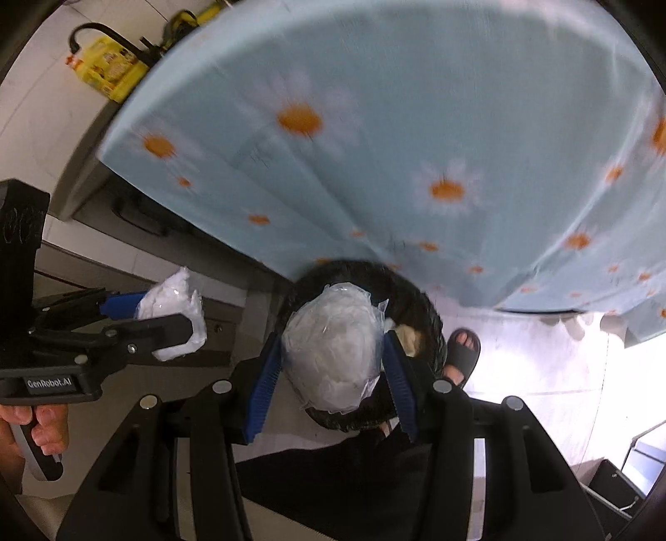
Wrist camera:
Q1. Guess how far the point at <374, 400> is from the lens.
A1. about 37.6cm

Q2. I'd like the distance from the camera to the point at <177, 100>.
A2. about 9.0cm

Q3. I'd like to know which is nearer the camera: the point at <342, 341> or the point at <494, 343>.
A3. the point at <342, 341>

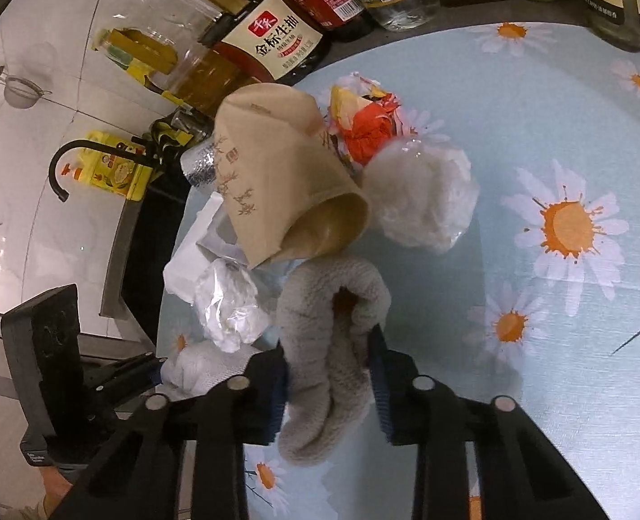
Q4. Guess how far the point at <257, 186> is from the lens.
A4. about 10.7cm

Q5. I'd like the distance from the camera to the point at <309, 367>.
A5. about 9.6cm

Q6. I'd like to know which is nearer the camera: the point at <196, 72> or the point at <465, 348>.
A6. the point at <465, 348>

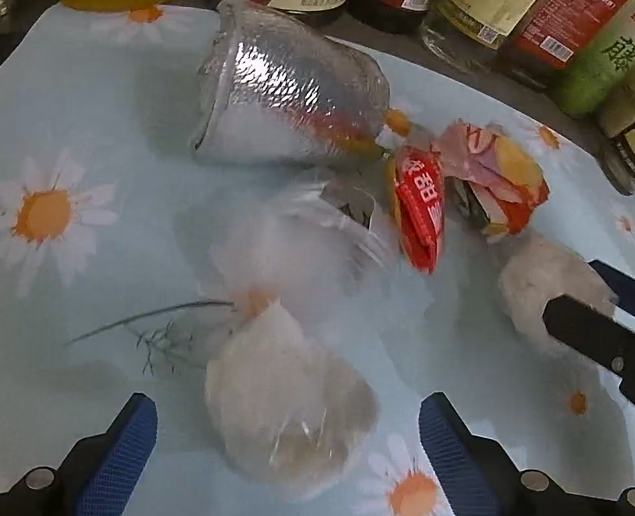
Q7. Guess how far the point at <594, 112> is from the lens.
A7. about 30.5cm

Q8. I'd like the distance from the camera to the point at <326, 91>.
A8. about 14.4cm

Q9. I'd like to know which is nearer the camera: the point at <156, 161> or the point at <135, 5>.
A9. the point at <156, 161>

